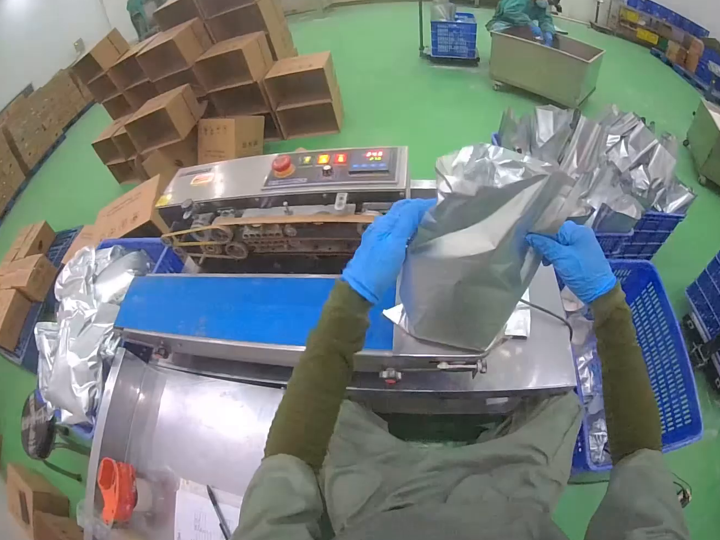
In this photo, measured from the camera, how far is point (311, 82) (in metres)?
1.922

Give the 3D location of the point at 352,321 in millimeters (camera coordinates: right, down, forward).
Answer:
(-8, 54, 357)

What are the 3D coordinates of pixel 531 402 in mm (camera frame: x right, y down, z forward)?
(389, 304, 660)

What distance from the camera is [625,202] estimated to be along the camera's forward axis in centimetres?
90.3

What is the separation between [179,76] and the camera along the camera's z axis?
6.010ft

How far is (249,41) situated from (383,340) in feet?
7.262

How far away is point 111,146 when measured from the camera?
221.8cm

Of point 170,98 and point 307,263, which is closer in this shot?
point 307,263

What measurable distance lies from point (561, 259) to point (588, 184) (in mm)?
828

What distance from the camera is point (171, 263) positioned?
907 mm

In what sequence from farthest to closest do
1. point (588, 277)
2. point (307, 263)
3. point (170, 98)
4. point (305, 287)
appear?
point (170, 98)
point (307, 263)
point (305, 287)
point (588, 277)

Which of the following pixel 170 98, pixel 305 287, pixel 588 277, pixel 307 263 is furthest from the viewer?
pixel 170 98

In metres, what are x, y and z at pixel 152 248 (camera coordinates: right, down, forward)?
(-0.717, -0.082, 1.001)

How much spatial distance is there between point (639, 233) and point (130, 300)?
5.943 feet

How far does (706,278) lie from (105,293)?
2.193 metres

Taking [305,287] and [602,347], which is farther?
[305,287]

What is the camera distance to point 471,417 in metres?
0.973

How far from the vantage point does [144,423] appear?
0.655m

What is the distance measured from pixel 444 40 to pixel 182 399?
3.822m

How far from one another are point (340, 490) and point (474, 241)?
0.492 meters

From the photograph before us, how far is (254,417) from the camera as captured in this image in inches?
24.16

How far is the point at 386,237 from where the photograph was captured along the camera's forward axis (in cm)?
35.6
